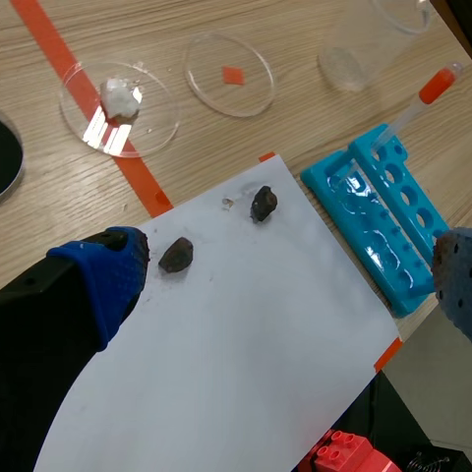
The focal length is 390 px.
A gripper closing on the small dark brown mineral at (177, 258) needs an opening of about 1.0 inches.
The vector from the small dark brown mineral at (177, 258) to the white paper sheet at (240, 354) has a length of 3.4 inches.
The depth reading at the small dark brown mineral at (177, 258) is 10.9 inches.
